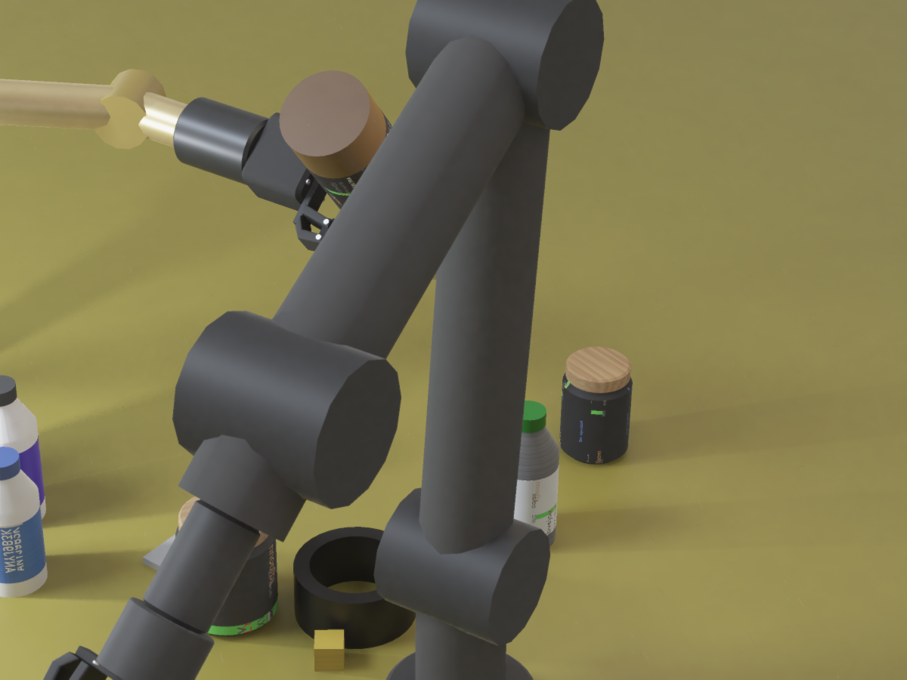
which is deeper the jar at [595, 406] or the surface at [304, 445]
The jar at [595, 406].
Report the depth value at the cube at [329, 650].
Around 1.75 meters.
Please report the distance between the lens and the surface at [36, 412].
Around 2.07 meters.
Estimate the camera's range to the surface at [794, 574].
Around 1.88 meters.
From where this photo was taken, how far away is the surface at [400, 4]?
Around 2.90 meters.
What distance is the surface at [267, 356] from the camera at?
Around 1.24 meters.
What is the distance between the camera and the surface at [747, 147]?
Around 2.56 meters.
